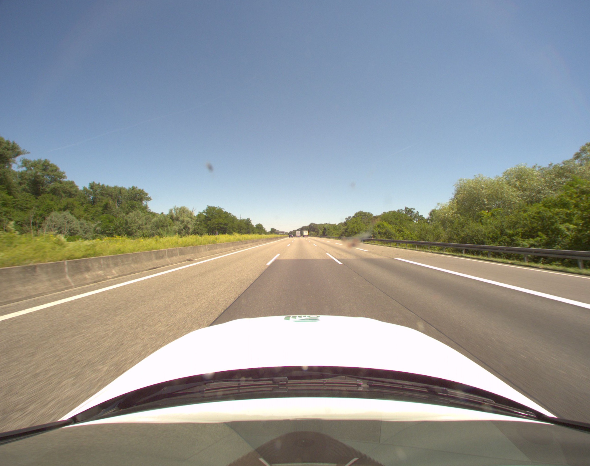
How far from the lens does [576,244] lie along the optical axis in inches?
429

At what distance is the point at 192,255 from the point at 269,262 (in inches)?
227

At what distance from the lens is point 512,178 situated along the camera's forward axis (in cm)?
2338

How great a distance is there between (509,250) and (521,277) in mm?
4882

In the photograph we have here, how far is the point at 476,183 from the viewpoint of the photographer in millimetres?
23602

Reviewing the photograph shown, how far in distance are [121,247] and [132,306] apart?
597cm

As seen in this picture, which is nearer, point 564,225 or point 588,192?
point 588,192

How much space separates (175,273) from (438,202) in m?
28.0

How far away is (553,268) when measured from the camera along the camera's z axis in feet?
29.6

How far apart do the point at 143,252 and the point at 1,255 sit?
4.34m

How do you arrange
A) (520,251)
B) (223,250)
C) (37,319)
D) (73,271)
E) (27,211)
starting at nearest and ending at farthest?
(37,319) < (73,271) < (520,251) < (223,250) < (27,211)

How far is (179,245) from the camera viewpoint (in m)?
13.3

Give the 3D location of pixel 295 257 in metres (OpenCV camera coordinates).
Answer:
(-0.24, 1.66, 14.43)

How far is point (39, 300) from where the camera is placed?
5.21 metres

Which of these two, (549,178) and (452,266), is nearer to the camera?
(452,266)

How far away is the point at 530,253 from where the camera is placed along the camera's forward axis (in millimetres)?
10083

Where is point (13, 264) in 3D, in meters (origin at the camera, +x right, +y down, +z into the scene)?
(-7.29, 0.82, 5.64)

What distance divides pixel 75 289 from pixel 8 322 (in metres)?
2.90

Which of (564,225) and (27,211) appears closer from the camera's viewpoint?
(564,225)

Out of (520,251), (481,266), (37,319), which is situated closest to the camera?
(37,319)

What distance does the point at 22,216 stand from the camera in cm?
6302

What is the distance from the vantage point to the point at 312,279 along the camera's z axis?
7.42 m

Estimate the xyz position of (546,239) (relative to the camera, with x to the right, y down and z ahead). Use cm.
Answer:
(1280, 40, 1142)
